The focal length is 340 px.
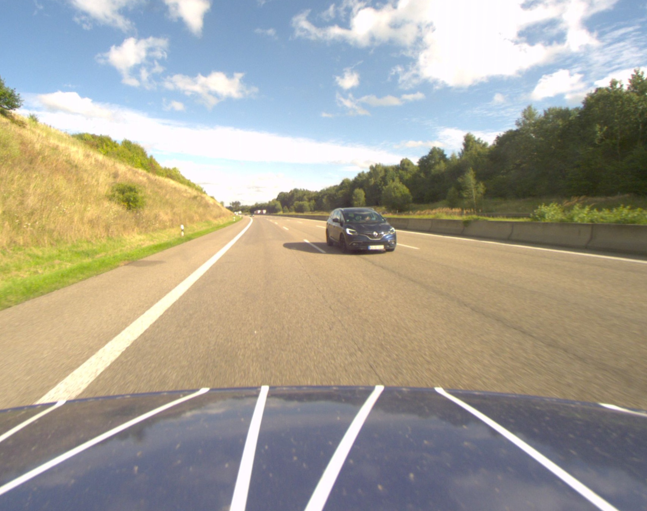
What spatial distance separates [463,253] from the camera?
13160 mm

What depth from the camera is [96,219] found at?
16.6m

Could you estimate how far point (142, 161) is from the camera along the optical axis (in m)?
67.1

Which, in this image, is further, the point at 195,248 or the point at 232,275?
the point at 195,248

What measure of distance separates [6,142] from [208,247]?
14.3m

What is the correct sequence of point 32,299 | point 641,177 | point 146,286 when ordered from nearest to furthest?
point 32,299 < point 146,286 < point 641,177

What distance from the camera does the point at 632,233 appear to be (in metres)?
11.6

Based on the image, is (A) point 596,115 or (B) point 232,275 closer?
(B) point 232,275

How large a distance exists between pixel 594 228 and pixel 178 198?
5137 centimetres

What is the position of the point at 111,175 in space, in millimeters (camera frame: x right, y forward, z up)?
(-21628, 30535, 7946)

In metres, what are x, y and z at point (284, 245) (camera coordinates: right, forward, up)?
(-2.16, 17.00, 0.55)

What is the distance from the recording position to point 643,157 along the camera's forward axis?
4769cm

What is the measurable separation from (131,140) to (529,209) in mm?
75176

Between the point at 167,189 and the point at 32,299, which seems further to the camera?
the point at 167,189

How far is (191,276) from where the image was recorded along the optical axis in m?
8.81

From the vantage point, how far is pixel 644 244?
1128cm

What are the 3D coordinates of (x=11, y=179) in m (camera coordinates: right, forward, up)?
(-15.74, 14.27, 3.73)

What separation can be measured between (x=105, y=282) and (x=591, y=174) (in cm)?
6126

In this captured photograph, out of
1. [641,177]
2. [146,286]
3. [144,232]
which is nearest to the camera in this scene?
[146,286]

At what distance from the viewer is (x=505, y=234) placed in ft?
54.6

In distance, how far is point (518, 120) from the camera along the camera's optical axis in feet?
232

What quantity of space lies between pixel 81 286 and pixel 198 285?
304 centimetres

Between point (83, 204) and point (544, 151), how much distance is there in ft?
235
